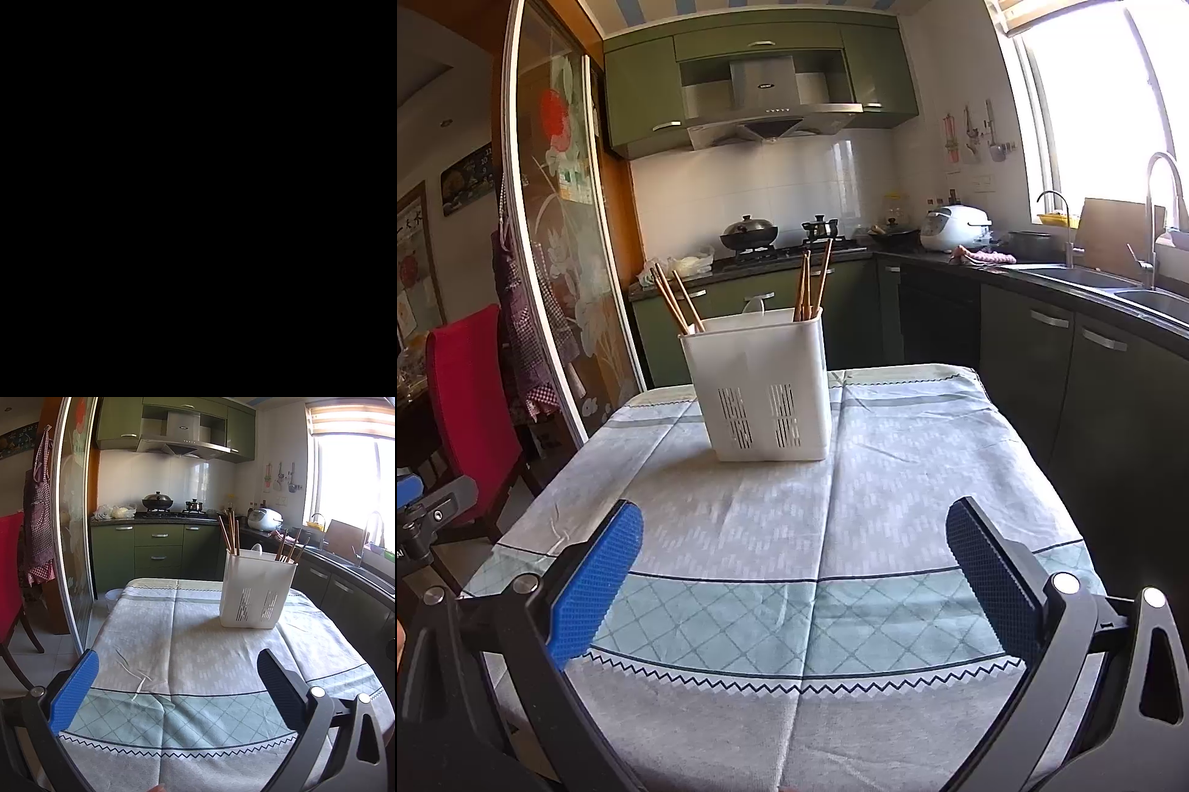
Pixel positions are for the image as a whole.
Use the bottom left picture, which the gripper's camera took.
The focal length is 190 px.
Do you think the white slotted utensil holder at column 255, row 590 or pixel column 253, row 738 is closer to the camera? pixel column 253, row 738
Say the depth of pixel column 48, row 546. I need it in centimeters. about 86.1 cm
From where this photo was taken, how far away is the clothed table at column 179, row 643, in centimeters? about 34.7 cm
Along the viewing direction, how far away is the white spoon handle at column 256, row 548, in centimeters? about 39.5 cm
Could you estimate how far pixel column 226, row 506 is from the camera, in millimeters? about 2323 mm
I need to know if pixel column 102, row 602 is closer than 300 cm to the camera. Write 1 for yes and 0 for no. 1
